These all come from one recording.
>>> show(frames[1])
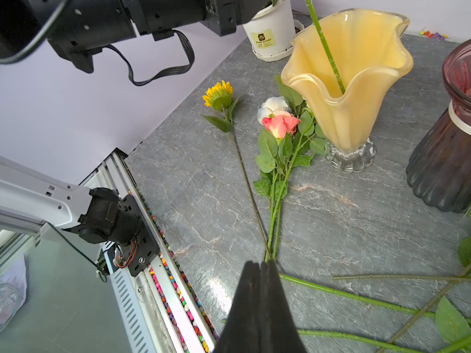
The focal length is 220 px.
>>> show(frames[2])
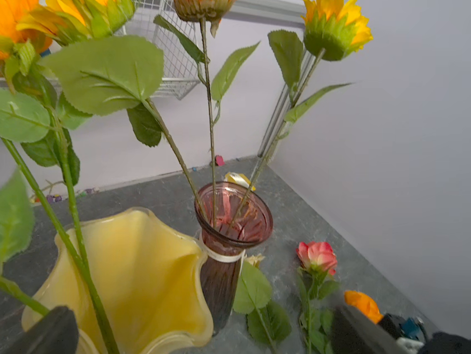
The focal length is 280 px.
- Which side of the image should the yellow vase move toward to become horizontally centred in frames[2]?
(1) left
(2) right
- 2
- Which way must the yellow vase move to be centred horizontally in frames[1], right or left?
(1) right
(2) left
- 2
